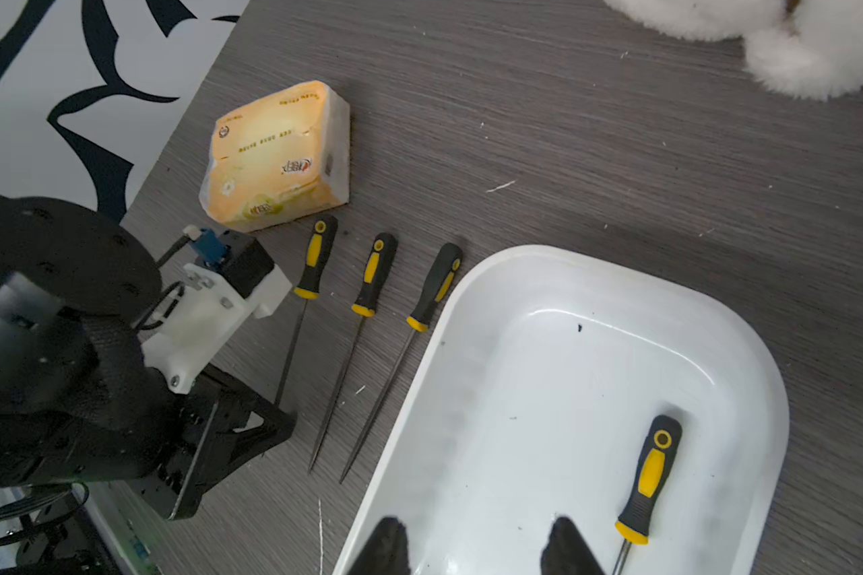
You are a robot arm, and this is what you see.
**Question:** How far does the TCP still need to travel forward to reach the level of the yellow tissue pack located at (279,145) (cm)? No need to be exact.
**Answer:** Approximately 33 cm.

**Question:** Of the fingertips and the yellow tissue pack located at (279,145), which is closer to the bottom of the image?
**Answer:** The fingertips are nearer the bottom of the image than the yellow tissue pack located at (279,145).

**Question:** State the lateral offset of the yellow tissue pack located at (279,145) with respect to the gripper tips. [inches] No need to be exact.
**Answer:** 7 in to the left or so.

